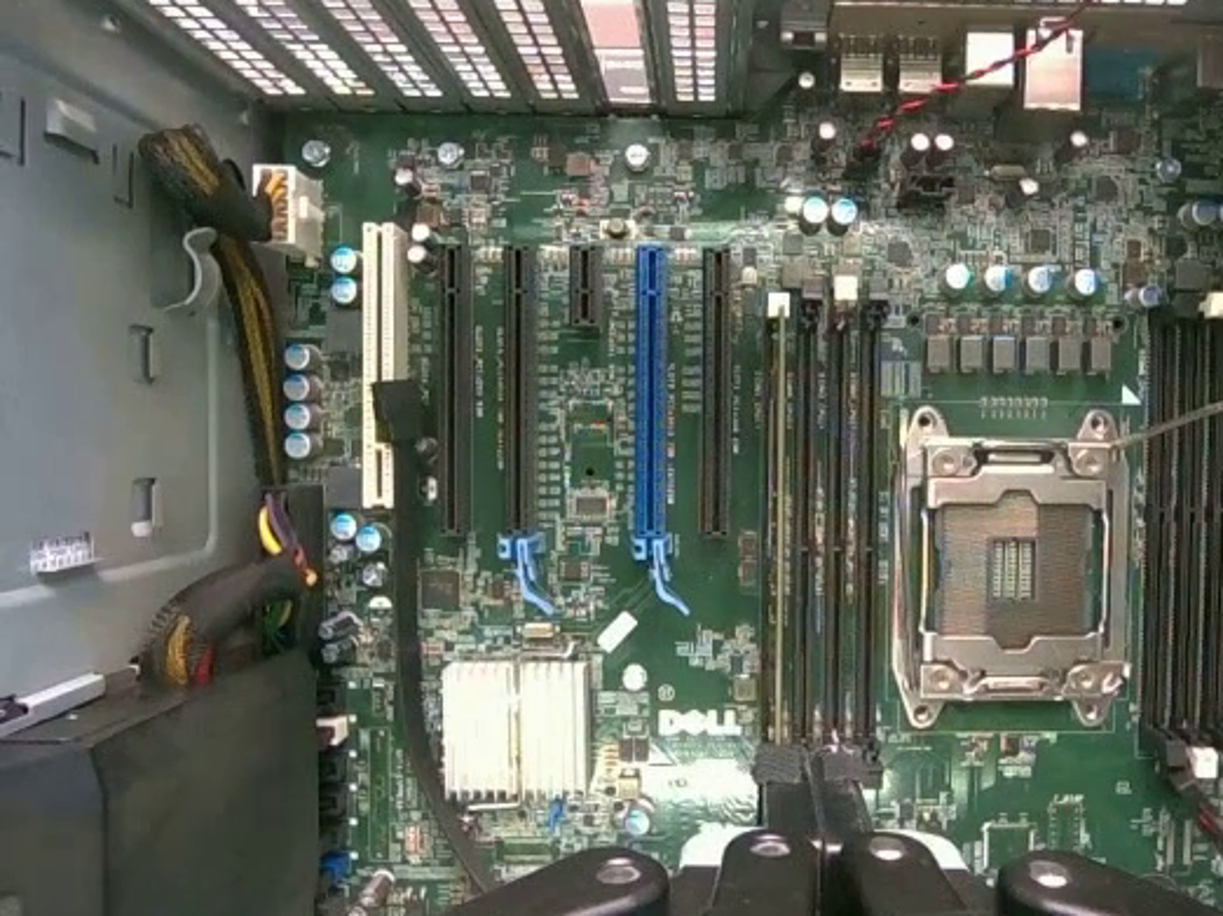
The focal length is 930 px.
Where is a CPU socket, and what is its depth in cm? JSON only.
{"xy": [1013, 528], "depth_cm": 29.5}
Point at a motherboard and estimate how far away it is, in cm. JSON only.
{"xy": [788, 397], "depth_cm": 29.2}
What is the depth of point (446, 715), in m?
0.28
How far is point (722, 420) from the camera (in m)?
0.29
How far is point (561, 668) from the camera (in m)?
0.29
